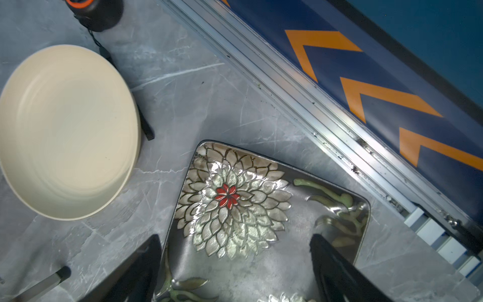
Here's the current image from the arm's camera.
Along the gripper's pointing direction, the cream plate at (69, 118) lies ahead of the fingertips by 0.16 m.
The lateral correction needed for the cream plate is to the left.
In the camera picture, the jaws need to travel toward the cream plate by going up.
